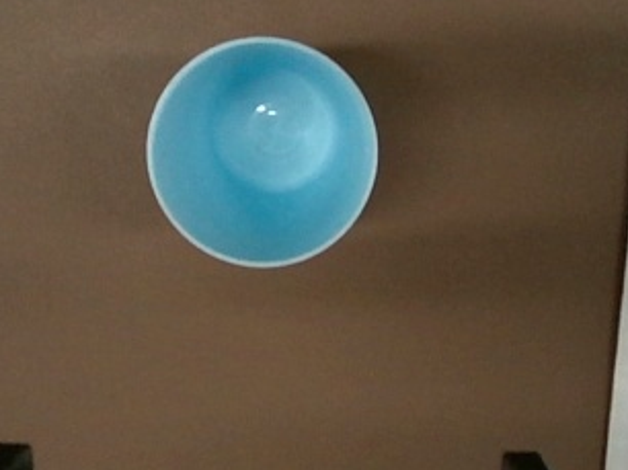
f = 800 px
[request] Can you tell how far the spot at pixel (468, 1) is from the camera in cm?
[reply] Around 32.9cm.
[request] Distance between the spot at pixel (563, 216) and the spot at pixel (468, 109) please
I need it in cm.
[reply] ~6.4cm
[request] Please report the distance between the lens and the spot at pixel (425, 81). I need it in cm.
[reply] Roughly 33.8cm.
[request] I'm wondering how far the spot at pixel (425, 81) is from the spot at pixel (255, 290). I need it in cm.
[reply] Looks like 11.9cm.
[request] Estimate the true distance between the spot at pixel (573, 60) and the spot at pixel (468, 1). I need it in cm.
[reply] I get 5.2cm.
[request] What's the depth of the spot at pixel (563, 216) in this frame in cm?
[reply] The camera is 35.0cm from the spot at pixel (563, 216).
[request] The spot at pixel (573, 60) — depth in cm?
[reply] Close to 33.4cm.
